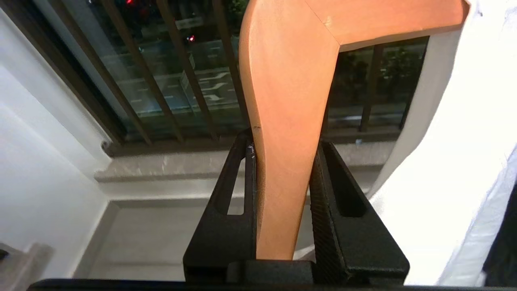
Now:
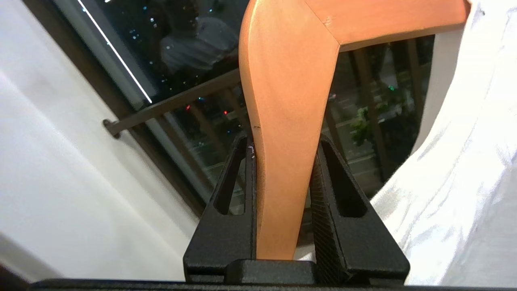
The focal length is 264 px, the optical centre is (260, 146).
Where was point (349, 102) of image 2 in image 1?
out of view
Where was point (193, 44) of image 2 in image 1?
out of view
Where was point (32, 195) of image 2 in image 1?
out of view
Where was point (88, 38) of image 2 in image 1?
out of view
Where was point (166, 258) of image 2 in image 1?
[15, 138]
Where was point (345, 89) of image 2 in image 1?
out of view
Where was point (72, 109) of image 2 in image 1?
out of view
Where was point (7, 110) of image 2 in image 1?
out of view
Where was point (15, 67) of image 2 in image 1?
out of view
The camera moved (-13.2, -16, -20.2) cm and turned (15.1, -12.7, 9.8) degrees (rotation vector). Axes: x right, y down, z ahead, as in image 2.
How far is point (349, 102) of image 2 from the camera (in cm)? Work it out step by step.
In image 1: out of view, so can't triangulate
Estimated depth ≈ 81.7 cm
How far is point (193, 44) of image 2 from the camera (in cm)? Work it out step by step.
In image 1: out of view, so can't triangulate
Estimated depth ≈ 81.5 cm
